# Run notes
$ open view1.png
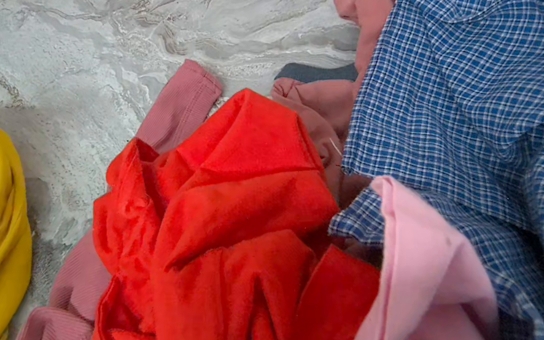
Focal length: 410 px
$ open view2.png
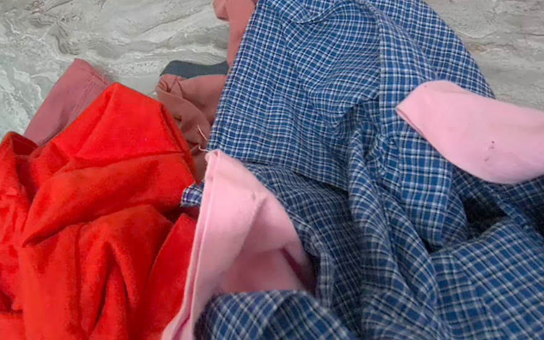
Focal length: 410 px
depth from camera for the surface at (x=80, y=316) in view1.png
Roughly 24.5 centimeters from the viewpoint.

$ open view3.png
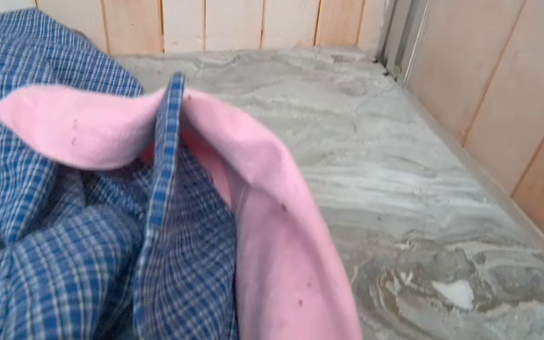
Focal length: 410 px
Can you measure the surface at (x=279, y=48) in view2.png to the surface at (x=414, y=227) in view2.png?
Approximately 17.1 centimeters.

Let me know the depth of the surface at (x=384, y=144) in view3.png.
About 35.6 centimeters from the camera.

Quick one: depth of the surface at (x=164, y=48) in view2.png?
Estimated at 40.9 centimeters.

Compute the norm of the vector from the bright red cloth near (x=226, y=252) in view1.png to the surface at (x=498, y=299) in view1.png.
11.0 centimeters or so.

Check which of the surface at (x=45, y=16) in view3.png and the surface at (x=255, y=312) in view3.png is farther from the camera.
The surface at (x=45, y=16) in view3.png, I'd say.

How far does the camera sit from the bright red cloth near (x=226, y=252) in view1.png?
Around 18.8 centimeters.

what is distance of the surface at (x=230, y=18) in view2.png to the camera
The surface at (x=230, y=18) in view2.png sits about 34.9 centimeters away.

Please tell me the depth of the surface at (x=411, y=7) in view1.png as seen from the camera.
The camera is 31.2 centimeters from the surface at (x=411, y=7) in view1.png.

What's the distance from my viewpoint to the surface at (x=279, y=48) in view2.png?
Approximately 33.7 centimeters.

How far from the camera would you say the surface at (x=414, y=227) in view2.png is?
24.3 centimeters.

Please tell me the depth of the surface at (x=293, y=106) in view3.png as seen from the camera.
I'd estimate 38.9 centimeters.

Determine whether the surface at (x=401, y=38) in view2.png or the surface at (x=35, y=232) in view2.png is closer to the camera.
The surface at (x=35, y=232) in view2.png is closer.

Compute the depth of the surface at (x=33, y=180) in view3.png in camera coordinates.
Its depth is about 17.1 centimeters.

